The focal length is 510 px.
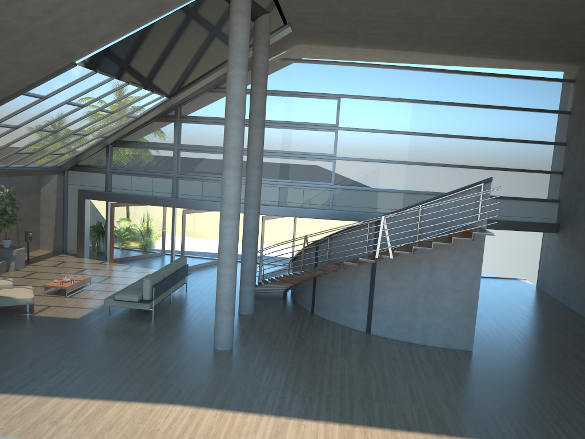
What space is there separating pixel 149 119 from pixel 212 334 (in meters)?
8.18

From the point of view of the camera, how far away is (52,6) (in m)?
7.27

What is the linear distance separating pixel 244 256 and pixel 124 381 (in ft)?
14.5

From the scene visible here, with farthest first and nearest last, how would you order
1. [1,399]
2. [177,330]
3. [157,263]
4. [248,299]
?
[157,263], [248,299], [177,330], [1,399]

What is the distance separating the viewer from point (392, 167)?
51.1 feet

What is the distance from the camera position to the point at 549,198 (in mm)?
16078

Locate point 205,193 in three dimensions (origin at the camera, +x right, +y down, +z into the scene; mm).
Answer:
(-2750, -821, 15994)

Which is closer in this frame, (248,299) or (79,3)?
(79,3)

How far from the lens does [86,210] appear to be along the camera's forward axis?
1683 centimetres

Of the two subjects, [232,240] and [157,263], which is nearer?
[232,240]

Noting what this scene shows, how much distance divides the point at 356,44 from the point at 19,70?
9.08 meters

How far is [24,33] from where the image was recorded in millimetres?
7661

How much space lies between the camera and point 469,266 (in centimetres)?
1042

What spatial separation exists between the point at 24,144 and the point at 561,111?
15356mm

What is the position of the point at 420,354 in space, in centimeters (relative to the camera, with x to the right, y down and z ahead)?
(258, 272, 1026)

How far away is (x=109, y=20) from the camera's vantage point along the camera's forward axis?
846 cm

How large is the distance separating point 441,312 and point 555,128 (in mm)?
8696

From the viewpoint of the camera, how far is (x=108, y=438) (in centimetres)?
655

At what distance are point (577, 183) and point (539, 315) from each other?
4.18 meters

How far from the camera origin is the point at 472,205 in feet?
33.7

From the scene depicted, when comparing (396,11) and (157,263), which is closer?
(396,11)

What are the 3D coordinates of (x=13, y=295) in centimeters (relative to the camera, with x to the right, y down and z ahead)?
(-605, 164, 1098)

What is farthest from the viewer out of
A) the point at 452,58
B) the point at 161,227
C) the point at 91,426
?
the point at 161,227
